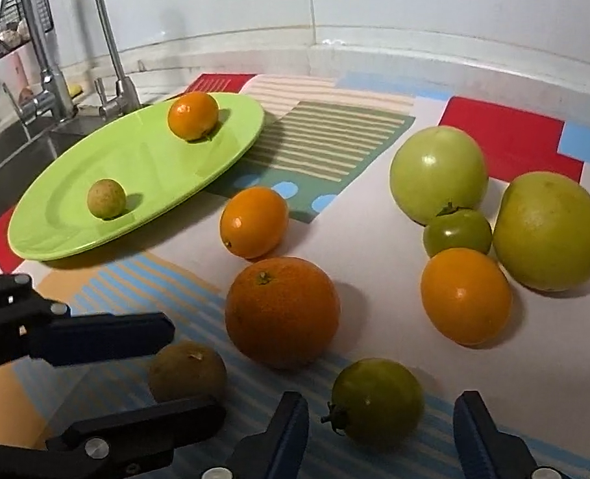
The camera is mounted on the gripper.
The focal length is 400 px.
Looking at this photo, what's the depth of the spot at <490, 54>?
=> roughly 25.8 centimeters
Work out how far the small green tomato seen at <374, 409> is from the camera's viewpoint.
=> roughly 10.3 centimeters
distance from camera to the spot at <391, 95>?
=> roughly 30.0 centimeters
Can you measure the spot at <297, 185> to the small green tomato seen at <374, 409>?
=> roughly 15.7 centimeters
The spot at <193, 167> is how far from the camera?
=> roughly 27.3 centimeters
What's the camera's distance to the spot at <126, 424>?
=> roughly 10.0 centimeters
